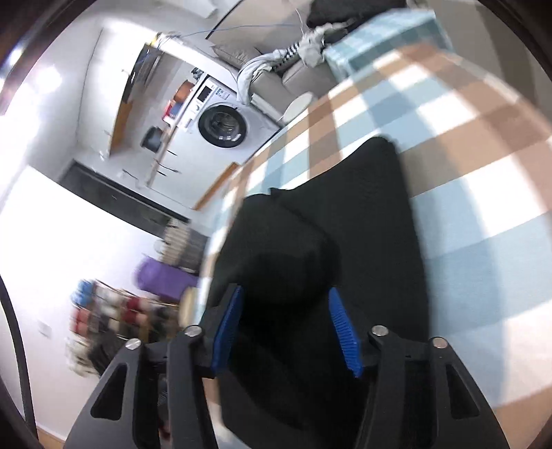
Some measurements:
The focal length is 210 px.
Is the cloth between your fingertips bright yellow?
No, it's black.
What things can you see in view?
I can see black fabric on a checked cloth, a white front-loading washing machine, a purple cylindrical object, a group of spool-like items and my gripper's blue fingertips.
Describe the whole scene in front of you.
My gripper with two blue fingertips is over black fabric lying on a surface covered with a blue, brown and white checked cloth. Behind it is a bright room with a white front-loading washing machine and some cloth draped over furniture. To the left are a purple cylindrical object and a blurry group of colourful spool-like items.
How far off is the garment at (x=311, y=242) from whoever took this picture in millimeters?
205
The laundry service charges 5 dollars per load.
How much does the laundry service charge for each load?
It charges 5 dollars per load.
